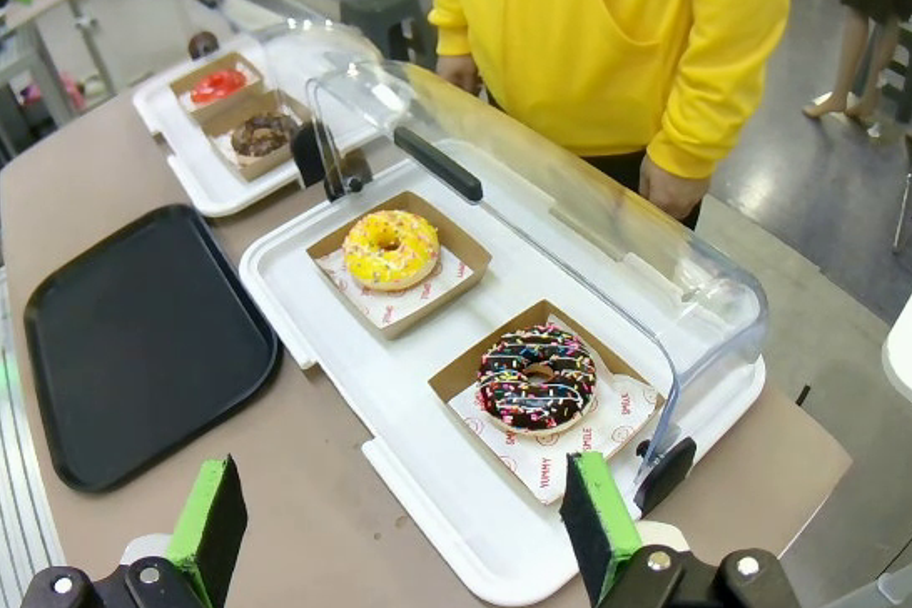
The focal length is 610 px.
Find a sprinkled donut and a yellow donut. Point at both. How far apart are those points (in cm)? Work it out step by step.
Sprinkled donut: at (543, 406), depth ≈ 44.9 cm
Yellow donut: at (391, 248), depth ≈ 59.4 cm
Gap across the image ≈ 18.0 cm
Depth gap = 59.4 - 44.9 = 14.5 cm
Total distance = sqrt(gap across the image^2 + depth gap^2) = sqrt(18.0^2 + 14.5^2) = 23.1 cm
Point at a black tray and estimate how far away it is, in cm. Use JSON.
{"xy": [149, 339], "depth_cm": 59.0}
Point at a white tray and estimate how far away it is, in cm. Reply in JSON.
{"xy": [505, 545], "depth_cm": 41.2}
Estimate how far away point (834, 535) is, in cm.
100.1
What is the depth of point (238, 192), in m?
0.724
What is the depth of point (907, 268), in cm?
146.0
